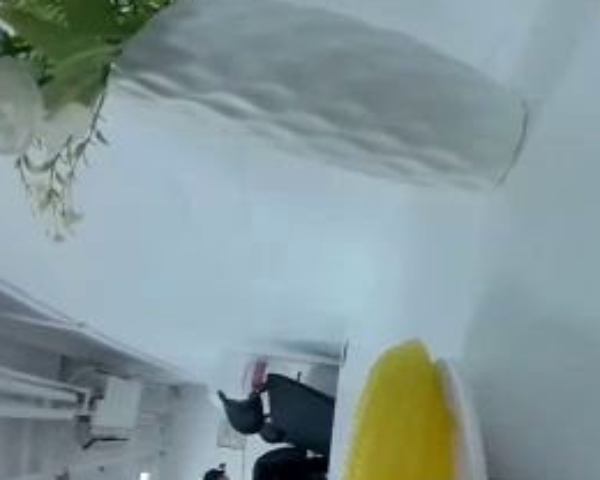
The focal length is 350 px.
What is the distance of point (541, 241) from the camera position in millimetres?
117

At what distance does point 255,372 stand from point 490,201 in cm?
183.5

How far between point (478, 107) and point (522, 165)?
36 millimetres

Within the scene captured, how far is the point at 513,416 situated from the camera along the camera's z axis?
0.335ft

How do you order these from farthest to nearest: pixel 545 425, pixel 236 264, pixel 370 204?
pixel 236 264, pixel 370 204, pixel 545 425

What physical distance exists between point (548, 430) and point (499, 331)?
51mm

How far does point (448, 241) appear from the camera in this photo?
213 millimetres

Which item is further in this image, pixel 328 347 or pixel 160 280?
pixel 328 347

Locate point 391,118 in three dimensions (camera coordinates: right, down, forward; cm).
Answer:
(3.8, -5.6, 15.9)

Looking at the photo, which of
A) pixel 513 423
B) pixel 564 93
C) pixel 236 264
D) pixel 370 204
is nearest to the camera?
pixel 513 423

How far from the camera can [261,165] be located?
0.474 m

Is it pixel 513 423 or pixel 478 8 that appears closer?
pixel 513 423

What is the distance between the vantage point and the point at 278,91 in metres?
0.165

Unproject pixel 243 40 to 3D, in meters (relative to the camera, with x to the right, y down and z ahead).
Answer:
(-0.030, -0.088, 0.164)

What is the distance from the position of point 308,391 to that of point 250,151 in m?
1.144

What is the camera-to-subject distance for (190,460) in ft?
16.005

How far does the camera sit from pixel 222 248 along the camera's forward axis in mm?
732

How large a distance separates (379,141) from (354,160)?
0.016 metres

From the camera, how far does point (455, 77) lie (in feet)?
0.504

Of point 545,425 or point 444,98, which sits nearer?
point 545,425

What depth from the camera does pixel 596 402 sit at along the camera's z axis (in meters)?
0.063

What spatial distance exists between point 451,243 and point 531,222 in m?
0.083

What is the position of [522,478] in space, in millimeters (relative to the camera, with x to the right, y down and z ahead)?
(73, 88, 90)
